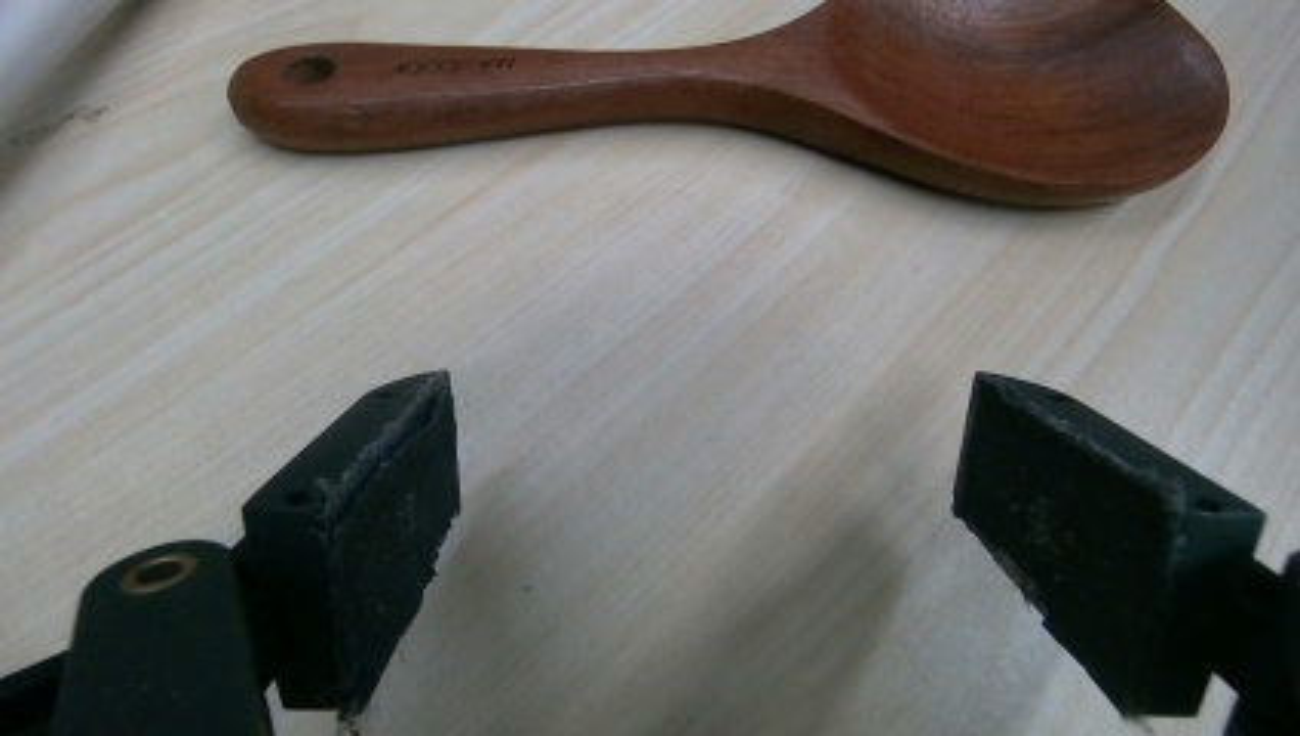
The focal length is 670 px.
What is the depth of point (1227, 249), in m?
0.145
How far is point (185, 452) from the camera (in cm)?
11.2
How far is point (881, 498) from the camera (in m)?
0.116
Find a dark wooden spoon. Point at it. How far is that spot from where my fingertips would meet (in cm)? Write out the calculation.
Where the fingertips would meet: pixel (707, 412), depth ~ 11.4 cm
Dark wooden spoon: pixel (737, 84), depth ~ 14.0 cm
Forward = object depth - fingertip depth = 14.0 - 11.4 = 2.6 cm
Right of the fingertips ~ 0.9 cm
Down from the fingertips ~ -6.7 cm
Distance = sqrt(forward**2 + right**2 + down**2) = sqrt(2.6**2 + 0.9**2 + (-6.7)**2) = 7.2 cm
